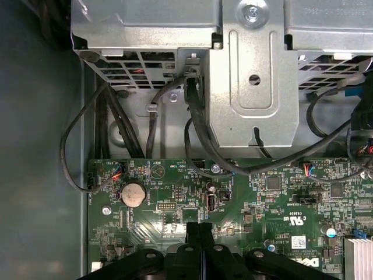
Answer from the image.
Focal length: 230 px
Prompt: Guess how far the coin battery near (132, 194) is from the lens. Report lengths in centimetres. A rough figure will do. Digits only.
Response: 19

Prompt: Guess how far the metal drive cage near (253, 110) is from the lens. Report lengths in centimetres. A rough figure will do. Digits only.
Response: 12

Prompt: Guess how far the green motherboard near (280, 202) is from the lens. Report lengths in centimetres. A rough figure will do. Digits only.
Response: 20

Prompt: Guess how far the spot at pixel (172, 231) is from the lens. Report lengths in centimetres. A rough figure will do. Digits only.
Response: 20

